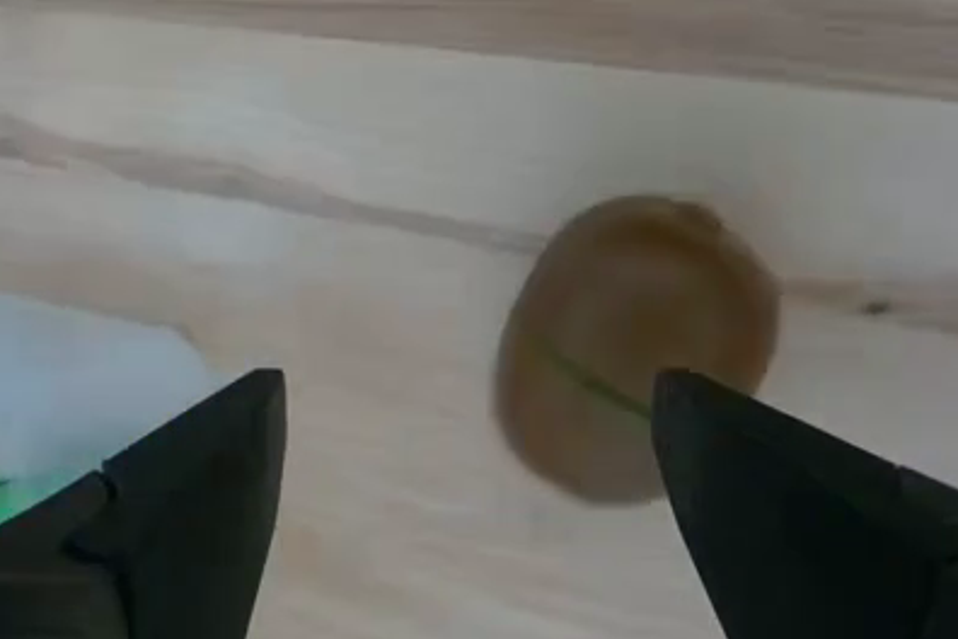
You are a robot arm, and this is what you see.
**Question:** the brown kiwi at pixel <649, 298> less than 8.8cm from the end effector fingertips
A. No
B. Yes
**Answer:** B.

